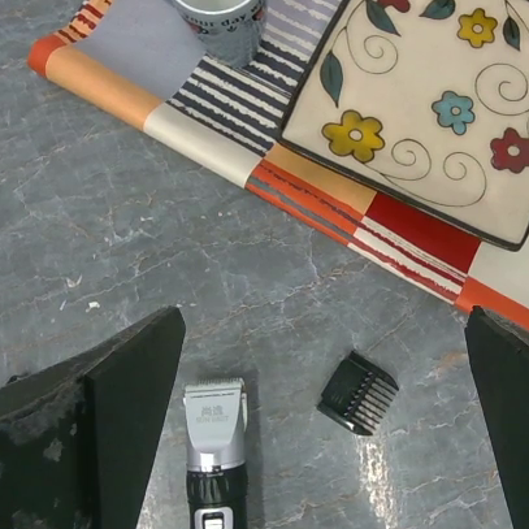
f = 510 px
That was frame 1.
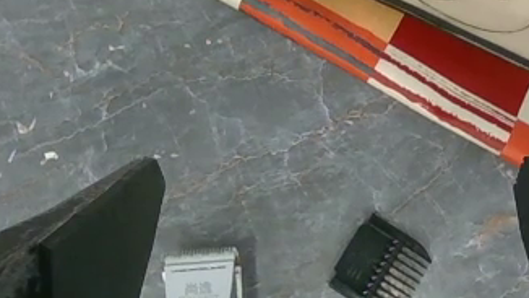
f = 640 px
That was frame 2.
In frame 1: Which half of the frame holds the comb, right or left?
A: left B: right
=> B: right
